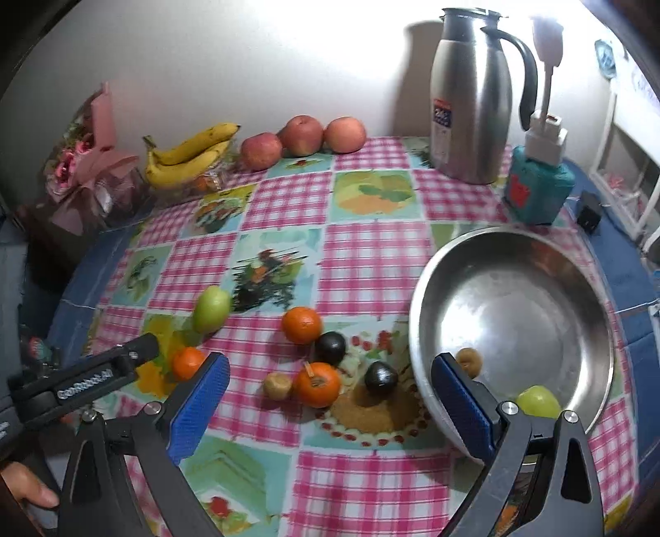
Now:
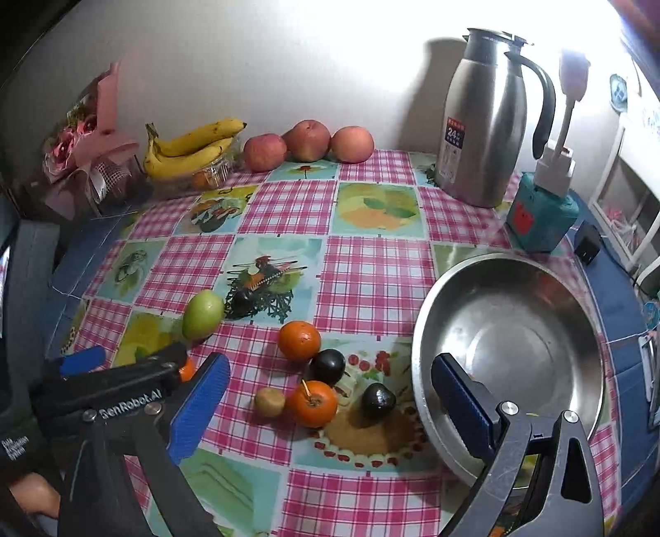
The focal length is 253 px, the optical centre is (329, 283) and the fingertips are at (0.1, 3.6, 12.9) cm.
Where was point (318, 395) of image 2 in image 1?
[321, 376]
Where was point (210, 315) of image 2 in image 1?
[218, 310]
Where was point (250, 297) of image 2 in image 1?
[255, 289]
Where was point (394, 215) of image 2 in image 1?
[390, 199]
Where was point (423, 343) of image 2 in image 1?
[421, 321]
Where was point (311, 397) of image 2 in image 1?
[313, 378]
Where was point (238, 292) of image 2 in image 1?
[244, 286]
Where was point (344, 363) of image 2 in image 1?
[346, 344]
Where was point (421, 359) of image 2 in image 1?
[420, 337]
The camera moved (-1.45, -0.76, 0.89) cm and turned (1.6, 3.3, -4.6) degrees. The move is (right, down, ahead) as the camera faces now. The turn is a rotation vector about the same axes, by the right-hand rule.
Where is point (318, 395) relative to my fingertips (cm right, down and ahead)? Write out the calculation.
Same point in image 1: (321, 376)
Lens distortion: small
Without the rotation = (321, 376) rotated by (-1.6, -3.3, 4.6) degrees = (298, 383)
Disparity in x = 298 - 318 = -20 px
Pixels from centre = 298 - 329 = -31 px
Depth = (focal length * move right - pixels from centre * move ahead) / disparity = (253 * (-1.45) - (-31) * 0.89) / (-20) = (-366.85 - (-27.59)) / (-20) = -339.26 / (-20) = 17.0 cm
Right of the camera ≈ -0.8 cm
Down from the camera ≈ 7.9 cm
From the fingertips = (right, down, depth) - fingertips = (-0.8, 7.9, 17.0) - (0.1, 3.6, 12.9) = (-0.9, 4.3, 4.1) cm
Between the fingers? no
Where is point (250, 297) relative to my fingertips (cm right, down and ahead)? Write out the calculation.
Same point in image 1: (255, 289)
Lens distortion: too large to triangulate
Depth by eye ≈ 23.8 cm
Right of the camera ≈ -7.7 cm
Down from the camera ≈ 1.3 cm
From the fingertips = (right, down, depth) - fingertips = (-7.7, 1.3, 23.8) - (0.1, 3.6, 12.9) = (-7.8, -2.3, 10.9) cm
Between the fingers? no
